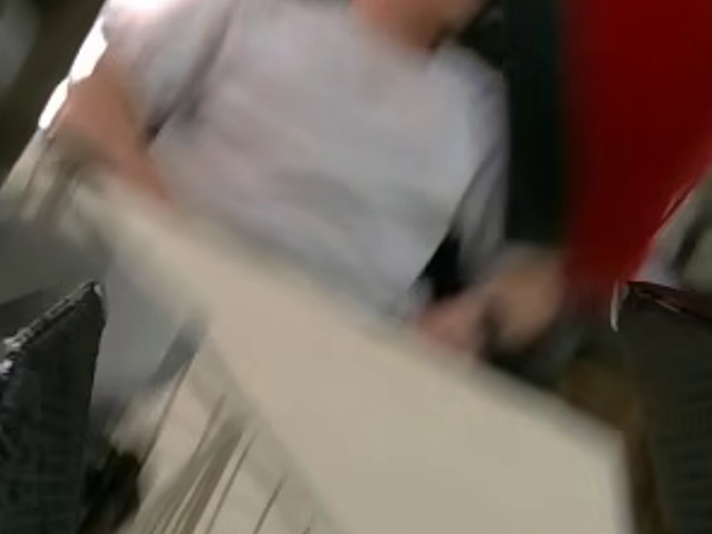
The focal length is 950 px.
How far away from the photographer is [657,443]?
0.093 m

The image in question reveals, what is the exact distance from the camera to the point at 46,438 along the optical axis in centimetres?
7.9

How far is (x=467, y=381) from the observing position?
79.1 centimetres

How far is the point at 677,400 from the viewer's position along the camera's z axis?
0.090 m

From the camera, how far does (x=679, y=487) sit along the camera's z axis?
8.8cm

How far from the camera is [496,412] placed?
2.500 ft

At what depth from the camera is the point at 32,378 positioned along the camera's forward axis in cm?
7.5

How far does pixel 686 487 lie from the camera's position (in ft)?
0.285
